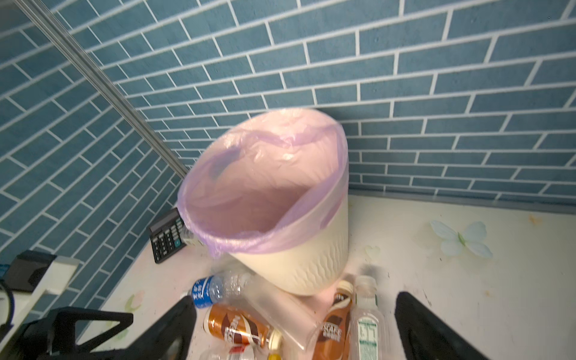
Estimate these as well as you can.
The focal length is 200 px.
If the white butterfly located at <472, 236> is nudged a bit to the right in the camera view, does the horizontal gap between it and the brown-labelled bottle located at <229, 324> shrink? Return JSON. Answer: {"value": "no"}
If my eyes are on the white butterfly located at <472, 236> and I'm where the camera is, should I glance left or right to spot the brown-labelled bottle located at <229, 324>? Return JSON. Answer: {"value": "left"}
